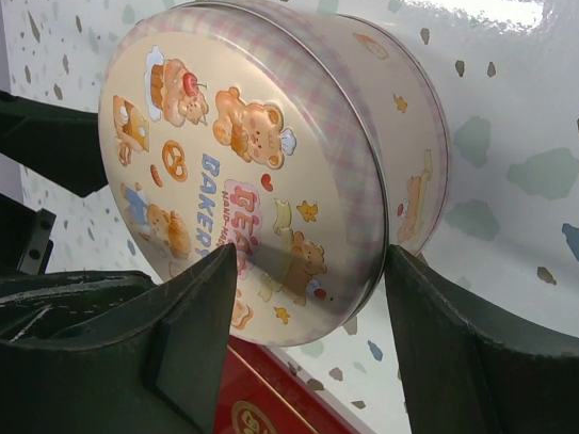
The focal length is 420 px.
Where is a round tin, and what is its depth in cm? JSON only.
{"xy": [275, 131], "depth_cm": 12.2}
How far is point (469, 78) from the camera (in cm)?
15.9
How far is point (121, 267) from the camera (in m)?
0.41
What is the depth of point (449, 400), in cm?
8.1
